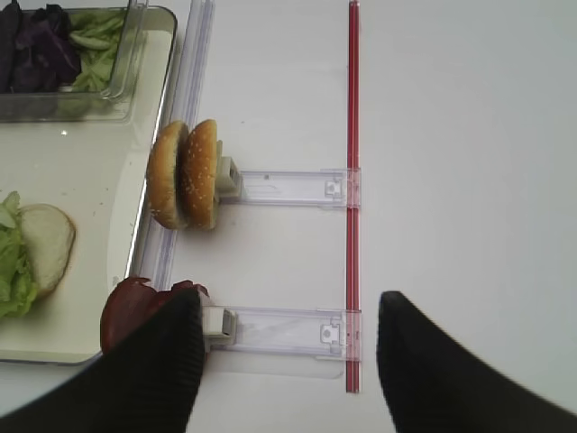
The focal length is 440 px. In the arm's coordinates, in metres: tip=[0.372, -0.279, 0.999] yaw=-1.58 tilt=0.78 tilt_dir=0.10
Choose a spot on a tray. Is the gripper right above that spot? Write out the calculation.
Tray: pixel (83, 167)
Going straight down, the gripper lands at: (322, 366)
Gap right in the image ~ -0.228 m
Gap up in the image ~ 0.182 m
Image right, in the arm's axes = (cos(yaw), sin(yaw)) = (cos(-1.58), sin(-1.58)) = (-0.009, -1.000)
Image up, in the arm's axes = (-sin(yaw), cos(yaw)) = (1.000, -0.009)
Move = gap right * image right + gap up * image up = -0.228 * (-0.009, -1.000) + 0.182 * (1.000, -0.009) = (0.184, 0.226) m
New position = tip + move = (0.372, -0.279) + (0.184, 0.226) = (0.556, -0.053) m
Length of the move = sqrt(0.184**2 + 0.226**2) = 0.291 m
Lined up (within 0.02 m)? 0.291 >= 0.02, so no
